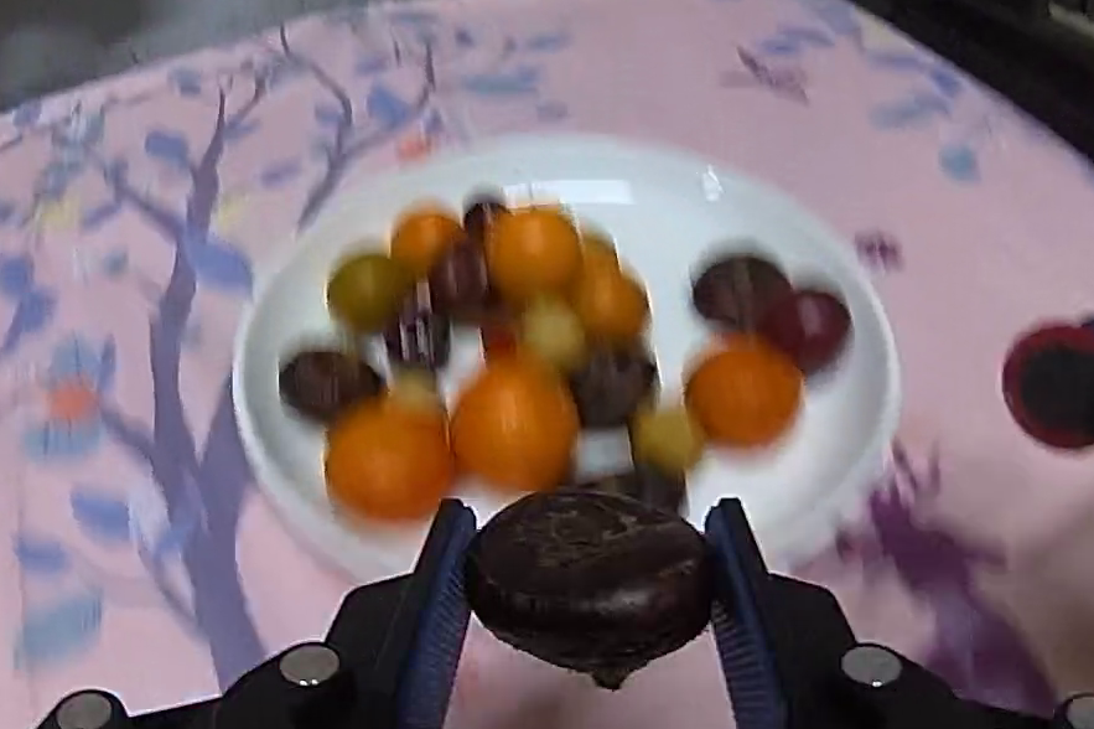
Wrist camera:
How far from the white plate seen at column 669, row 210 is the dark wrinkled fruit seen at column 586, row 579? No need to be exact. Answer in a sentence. The 3D distance between the dark wrinkled fruit seen at column 586, row 579 and the white plate seen at column 669, row 210 comes to 288 mm.
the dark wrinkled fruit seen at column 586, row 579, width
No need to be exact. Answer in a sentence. The span of the dark wrinkled fruit seen at column 586, row 579 from edge to edge is 36 mm.
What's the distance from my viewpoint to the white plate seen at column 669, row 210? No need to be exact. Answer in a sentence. The estimated depth of the white plate seen at column 669, row 210 from the camera is 368 mm.
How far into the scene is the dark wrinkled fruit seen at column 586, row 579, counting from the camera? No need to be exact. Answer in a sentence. The dark wrinkled fruit seen at column 586, row 579 sits 99 mm from the camera.
